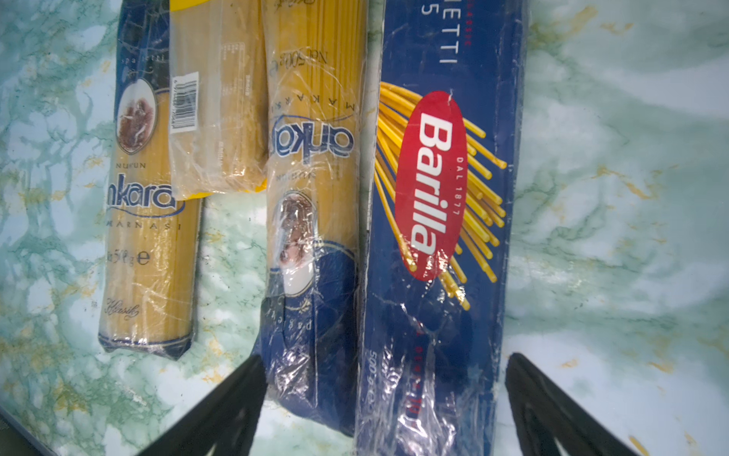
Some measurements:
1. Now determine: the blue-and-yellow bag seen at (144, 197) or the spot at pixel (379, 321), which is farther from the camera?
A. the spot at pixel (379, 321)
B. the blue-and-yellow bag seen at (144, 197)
B
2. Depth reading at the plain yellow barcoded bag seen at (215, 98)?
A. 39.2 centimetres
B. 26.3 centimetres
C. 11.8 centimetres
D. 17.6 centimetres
D
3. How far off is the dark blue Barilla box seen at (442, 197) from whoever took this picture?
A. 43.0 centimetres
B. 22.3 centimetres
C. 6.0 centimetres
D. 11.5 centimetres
D
